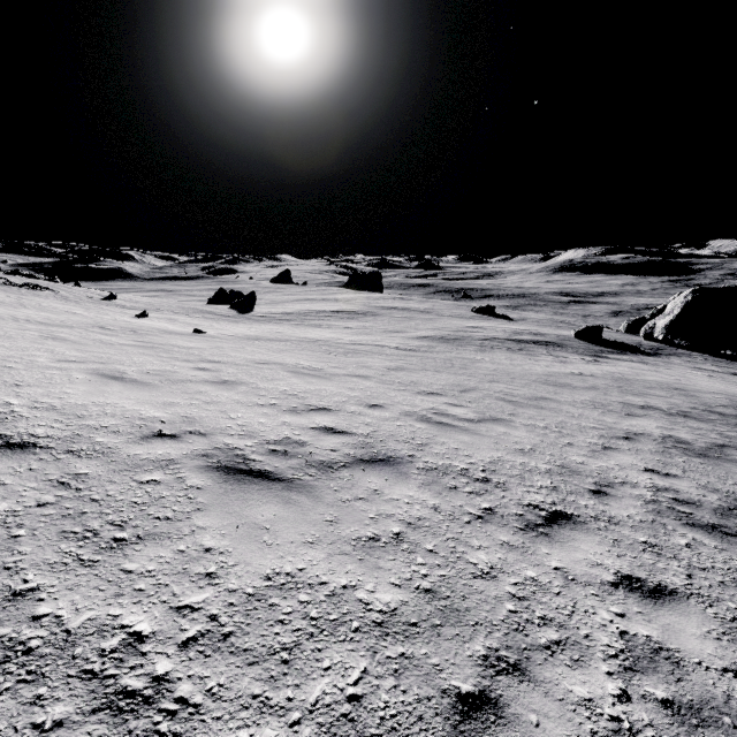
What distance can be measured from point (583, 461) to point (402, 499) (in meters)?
4.16

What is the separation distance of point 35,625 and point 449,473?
421 centimetres

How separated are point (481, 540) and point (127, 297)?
1512 inches

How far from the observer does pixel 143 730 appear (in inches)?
65.8

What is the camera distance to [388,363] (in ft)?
46.9

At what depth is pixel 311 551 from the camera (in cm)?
304

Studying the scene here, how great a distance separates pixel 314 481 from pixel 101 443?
92.9 inches

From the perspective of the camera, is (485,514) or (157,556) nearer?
(157,556)

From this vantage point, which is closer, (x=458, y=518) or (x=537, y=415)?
(x=458, y=518)

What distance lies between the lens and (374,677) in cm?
212

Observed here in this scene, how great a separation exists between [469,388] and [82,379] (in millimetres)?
9468

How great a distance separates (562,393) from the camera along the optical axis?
12531 mm

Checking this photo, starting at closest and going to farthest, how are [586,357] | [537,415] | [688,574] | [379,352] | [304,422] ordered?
[688,574] < [304,422] < [537,415] < [379,352] < [586,357]

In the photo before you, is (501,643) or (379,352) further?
(379,352)

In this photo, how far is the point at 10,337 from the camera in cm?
811

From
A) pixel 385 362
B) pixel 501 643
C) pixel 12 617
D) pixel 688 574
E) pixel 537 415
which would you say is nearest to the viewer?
pixel 12 617

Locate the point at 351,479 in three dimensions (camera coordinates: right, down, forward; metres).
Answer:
(-0.20, 1.33, 4.40)

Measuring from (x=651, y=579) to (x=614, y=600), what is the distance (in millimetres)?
702

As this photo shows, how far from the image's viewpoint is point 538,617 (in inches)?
111

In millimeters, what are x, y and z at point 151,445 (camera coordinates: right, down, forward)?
(-2497, 881, 4238)

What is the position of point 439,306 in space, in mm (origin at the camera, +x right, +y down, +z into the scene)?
(10066, -8756, 52375)

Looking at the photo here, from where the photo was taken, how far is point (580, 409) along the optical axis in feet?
34.9

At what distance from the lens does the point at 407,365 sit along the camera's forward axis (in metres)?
14.3
